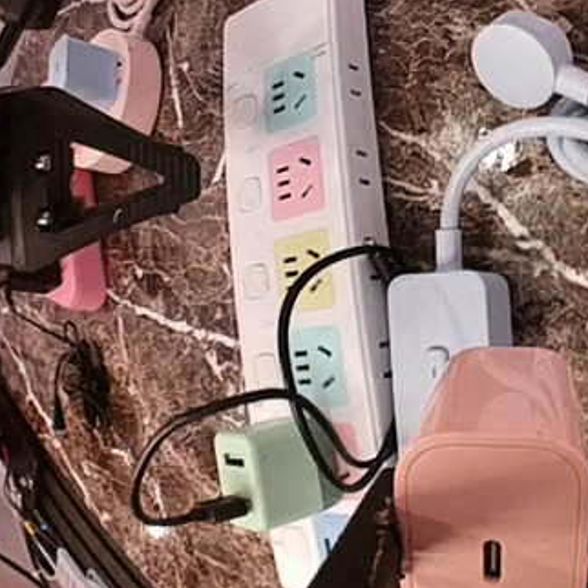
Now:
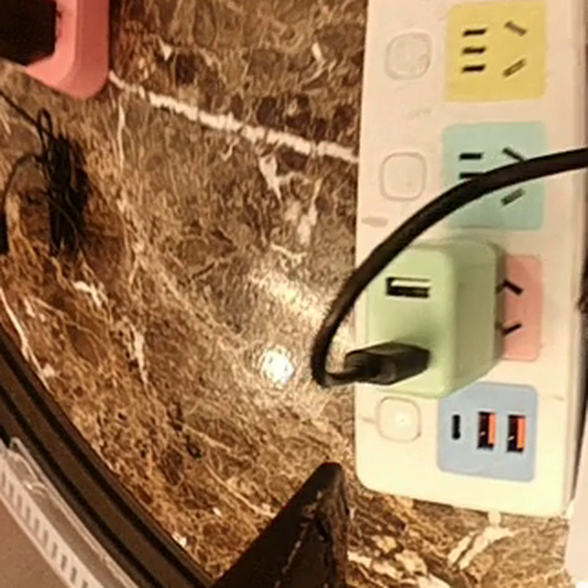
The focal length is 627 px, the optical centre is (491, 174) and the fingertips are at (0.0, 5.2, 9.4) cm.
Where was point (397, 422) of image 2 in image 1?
[295, 544]
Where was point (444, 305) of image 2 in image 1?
[252, 471]
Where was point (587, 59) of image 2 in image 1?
[364, 269]
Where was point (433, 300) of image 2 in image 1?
[246, 468]
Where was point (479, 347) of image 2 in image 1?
[302, 494]
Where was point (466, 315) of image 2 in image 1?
[277, 475]
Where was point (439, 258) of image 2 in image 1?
[243, 439]
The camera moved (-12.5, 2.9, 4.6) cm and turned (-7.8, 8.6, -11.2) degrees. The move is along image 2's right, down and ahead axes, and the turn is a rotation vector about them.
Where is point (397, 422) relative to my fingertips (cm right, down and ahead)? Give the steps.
In image 1: (295, 544)
Lens distortion: too large to triangulate
Estimated depth ≈ 20.2 cm
Right of the camera ≈ -3.2 cm
Down from the camera ≈ 8.5 cm
Offset = (right, down, depth) - fingertips = (-3.2, 8.5, 20.2) - (0.0, 5.2, 9.4) = (-3.2, 3.3, 10.8) cm
Would the fingertips close on that exact spot? no
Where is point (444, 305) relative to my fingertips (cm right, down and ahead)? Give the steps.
In image 1: (252, 471)
Lens distortion: too large to triangulate
Estimated depth ≈ 15.3 cm
Right of the camera = (x - centre x) × depth / focal length = (444 - 491) × 15.3 / 627 = -1.1 cm
Down from the camera = (y - centre y) × depth / focal length = (305 - 174) × 15.3 / 627 = 3.2 cm
Offset = (right, down, depth) - fingertips = (-1.1, 3.2, 15.3) - (0.0, 5.2, 9.4) = (-1.1, -2.0, 5.9) cm
Would the fingertips close on that exact spot? no
